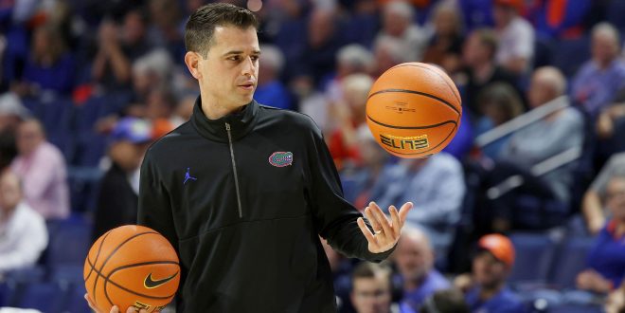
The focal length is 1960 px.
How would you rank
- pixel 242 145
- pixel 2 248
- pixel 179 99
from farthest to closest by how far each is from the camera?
pixel 179 99 > pixel 2 248 > pixel 242 145

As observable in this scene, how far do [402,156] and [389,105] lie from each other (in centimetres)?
18

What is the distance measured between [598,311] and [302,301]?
6.03 meters

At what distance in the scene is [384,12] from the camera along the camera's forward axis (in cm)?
2155

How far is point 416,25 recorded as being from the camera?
22.1 metres

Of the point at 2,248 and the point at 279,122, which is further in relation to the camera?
the point at 2,248

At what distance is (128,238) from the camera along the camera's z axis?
652 cm

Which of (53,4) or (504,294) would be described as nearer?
(504,294)

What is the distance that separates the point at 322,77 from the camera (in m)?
22.1

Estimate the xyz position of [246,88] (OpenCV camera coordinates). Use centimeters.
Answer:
(-22, -23, 656)

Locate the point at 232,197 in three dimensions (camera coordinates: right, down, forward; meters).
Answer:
(-0.27, 0.14, 6.55)

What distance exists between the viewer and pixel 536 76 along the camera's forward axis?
17656 mm

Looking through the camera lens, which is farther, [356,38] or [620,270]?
[356,38]

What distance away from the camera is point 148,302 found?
645 centimetres

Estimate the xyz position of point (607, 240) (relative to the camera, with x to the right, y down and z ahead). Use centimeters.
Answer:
(206, 59, 1373)

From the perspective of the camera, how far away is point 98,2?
26922mm

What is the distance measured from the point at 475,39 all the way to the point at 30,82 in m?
8.32

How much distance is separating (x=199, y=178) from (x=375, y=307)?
16.4ft

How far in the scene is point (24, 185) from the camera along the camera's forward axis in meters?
18.7

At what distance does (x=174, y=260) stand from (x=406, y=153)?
96 cm

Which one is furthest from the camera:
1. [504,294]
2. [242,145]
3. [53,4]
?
[53,4]

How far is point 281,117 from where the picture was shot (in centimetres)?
686

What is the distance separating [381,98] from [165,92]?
12816mm
